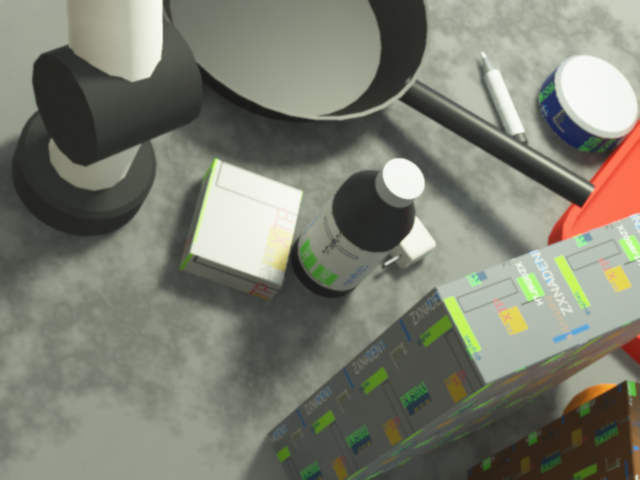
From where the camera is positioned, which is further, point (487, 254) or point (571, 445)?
point (487, 254)

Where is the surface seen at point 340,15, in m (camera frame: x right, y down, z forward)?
(0.017, -0.191, 1.020)

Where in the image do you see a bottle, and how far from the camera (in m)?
[357,228], 0.815 m

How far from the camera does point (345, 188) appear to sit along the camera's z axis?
825 mm

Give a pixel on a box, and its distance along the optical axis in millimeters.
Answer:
(241, 230), 862 millimeters

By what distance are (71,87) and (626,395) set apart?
0.379 m

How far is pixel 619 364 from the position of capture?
97.6 cm

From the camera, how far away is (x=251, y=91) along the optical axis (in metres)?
0.950

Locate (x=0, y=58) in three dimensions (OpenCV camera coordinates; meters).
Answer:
(-0.235, -0.133, 0.881)

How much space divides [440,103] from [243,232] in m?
0.207

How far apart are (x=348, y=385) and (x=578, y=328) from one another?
0.490ft

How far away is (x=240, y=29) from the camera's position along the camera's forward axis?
0.973 meters

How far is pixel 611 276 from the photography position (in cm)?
66.7

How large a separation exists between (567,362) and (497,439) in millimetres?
210

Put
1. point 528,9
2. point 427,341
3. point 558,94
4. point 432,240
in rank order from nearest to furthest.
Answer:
point 427,341 < point 432,240 < point 558,94 < point 528,9

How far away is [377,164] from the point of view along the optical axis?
0.971m

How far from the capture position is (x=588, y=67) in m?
1.062

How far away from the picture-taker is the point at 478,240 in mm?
976

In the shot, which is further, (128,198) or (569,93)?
(569,93)
